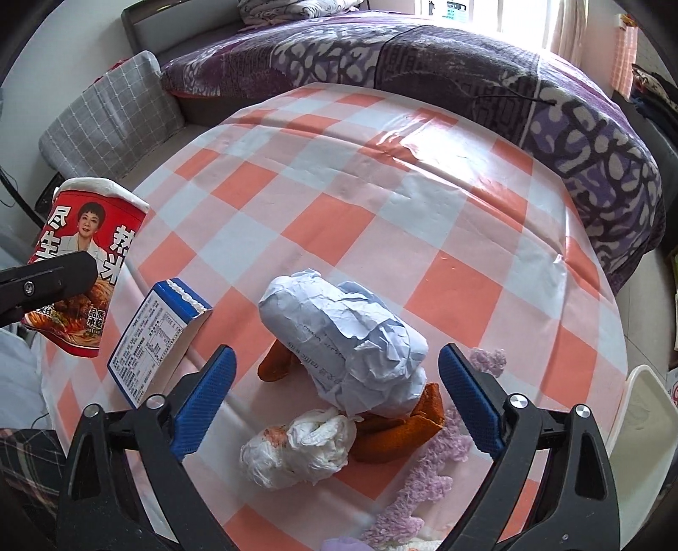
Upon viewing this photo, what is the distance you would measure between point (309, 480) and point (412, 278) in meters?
0.139

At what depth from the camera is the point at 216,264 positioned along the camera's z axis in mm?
196

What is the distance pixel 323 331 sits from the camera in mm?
109

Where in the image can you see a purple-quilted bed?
(466, 68)

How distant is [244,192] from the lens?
9.22 inches

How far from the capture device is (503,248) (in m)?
0.175

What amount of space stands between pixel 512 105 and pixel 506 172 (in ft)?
0.486

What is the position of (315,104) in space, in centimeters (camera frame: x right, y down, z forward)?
(-3.4, -24.5, 31.2)

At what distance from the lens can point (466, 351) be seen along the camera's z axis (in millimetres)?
145

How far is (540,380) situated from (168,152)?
131.2 cm

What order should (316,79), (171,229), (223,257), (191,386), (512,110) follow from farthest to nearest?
1. (316,79)
2. (512,110)
3. (171,229)
4. (223,257)
5. (191,386)

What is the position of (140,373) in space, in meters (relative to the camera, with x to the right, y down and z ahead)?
(-0.142, 0.069, 0.138)

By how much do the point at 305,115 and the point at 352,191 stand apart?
0.165 metres

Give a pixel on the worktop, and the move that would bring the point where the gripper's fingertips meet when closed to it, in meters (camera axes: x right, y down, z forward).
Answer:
[381, 220], offset (0.032, -0.080, 0.068)

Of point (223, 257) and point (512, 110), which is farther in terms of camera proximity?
point (512, 110)

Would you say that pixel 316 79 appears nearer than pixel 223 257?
No

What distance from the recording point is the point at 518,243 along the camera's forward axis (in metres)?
0.175

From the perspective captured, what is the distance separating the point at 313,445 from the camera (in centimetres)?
9.2

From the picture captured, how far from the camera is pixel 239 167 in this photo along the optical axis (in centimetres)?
25.6
